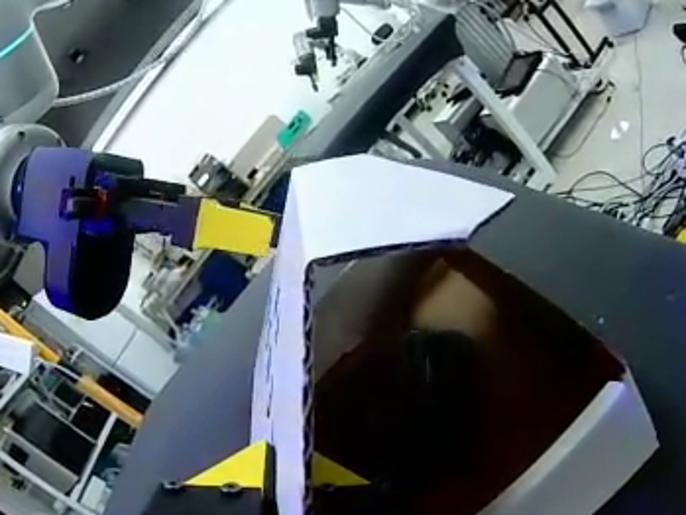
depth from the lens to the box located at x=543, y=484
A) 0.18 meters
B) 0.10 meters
B)

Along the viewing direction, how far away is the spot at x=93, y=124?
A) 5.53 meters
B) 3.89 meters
B)

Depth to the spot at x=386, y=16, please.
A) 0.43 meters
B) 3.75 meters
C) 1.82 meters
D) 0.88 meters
B)

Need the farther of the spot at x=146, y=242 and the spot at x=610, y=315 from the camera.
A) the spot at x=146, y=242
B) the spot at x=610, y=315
A)

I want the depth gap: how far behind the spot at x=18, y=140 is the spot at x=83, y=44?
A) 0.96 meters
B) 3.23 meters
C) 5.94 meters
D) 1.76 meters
B)

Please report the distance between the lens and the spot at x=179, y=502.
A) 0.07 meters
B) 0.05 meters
A)

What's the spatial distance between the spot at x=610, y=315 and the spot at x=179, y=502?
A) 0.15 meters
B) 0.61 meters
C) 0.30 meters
A)

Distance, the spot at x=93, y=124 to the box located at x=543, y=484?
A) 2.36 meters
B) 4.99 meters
B)

